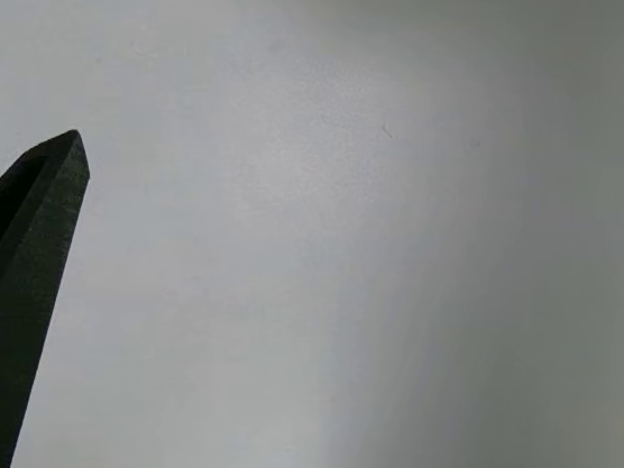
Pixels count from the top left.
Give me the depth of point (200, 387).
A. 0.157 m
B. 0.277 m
B
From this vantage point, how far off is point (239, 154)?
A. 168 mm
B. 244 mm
B
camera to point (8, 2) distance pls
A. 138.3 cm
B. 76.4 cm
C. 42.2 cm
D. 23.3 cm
D
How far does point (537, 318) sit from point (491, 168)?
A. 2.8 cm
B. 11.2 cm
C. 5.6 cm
C
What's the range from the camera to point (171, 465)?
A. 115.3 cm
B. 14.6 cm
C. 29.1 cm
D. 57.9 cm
C
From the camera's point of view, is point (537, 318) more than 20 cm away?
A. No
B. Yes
B
